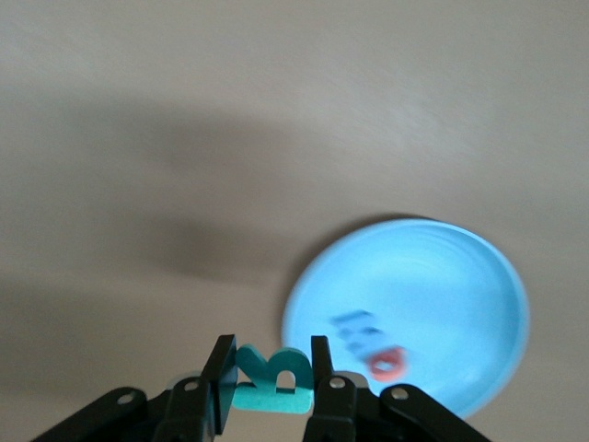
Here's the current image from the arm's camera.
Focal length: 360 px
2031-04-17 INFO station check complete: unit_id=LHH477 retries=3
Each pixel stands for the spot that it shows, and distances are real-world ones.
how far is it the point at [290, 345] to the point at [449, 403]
about 15.7 centimeters

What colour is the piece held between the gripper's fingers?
Teal.

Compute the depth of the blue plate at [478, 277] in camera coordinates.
about 29.6 centimeters

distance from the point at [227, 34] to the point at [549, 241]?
about 30.5 centimeters

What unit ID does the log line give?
LHH477

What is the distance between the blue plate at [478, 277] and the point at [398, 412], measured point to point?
about 23.1 centimeters

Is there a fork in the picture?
No, there isn't.

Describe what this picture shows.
A black gripper holds a teal piece shaped like a letter B near a round blue plate that has a small reddish piece on it, all on a plain beige-grey surface.

